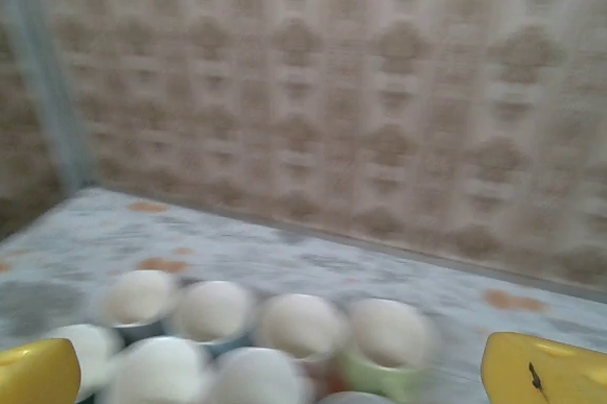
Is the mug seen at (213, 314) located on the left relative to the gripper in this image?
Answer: Yes.
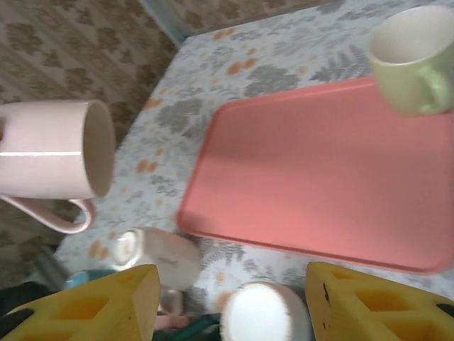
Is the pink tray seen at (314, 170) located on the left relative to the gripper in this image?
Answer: No.
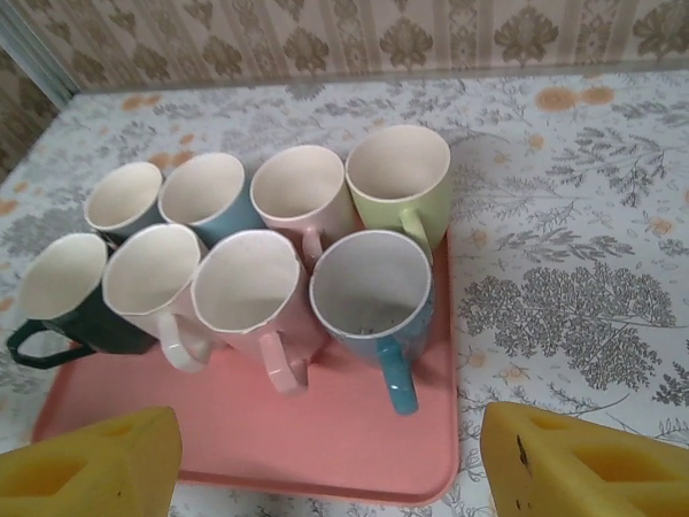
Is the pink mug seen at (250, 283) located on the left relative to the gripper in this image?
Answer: Yes.
